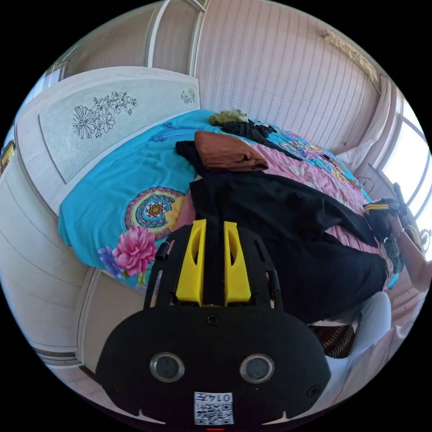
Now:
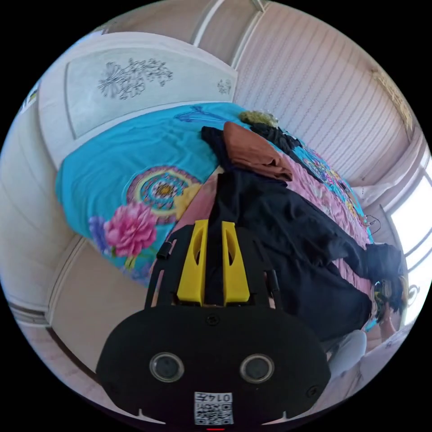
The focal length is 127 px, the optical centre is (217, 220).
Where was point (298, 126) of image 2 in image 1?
[268, 113]
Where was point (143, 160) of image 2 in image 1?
[131, 188]
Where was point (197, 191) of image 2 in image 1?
[183, 203]
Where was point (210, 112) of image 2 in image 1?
[181, 125]
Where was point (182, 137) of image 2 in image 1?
[159, 158]
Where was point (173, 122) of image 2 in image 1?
[149, 145]
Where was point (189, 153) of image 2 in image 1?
[169, 171]
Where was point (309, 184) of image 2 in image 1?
[289, 165]
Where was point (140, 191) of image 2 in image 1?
[135, 216]
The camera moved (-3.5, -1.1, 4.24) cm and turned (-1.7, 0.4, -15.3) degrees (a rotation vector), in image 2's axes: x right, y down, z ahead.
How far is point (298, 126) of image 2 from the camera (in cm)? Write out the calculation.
Same point in image 1: (268, 113)
Lens distortion: too large to triangulate
Estimated depth ≈ 137.6 cm
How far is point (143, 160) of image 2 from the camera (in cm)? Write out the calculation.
Same point in image 1: (131, 188)
Lens distortion: too large to triangulate
Estimated depth ≈ 35.6 cm
